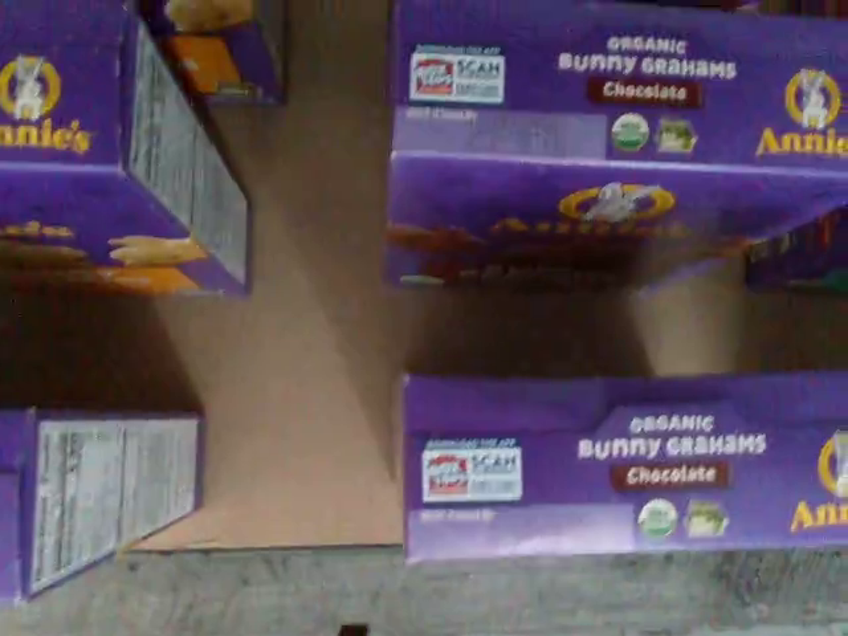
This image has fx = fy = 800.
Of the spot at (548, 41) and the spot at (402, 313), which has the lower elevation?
spot at (402, 313)

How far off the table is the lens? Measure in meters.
0.405

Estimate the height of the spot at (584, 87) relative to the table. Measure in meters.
0.201

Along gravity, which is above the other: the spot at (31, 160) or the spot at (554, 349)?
spot at (31, 160)

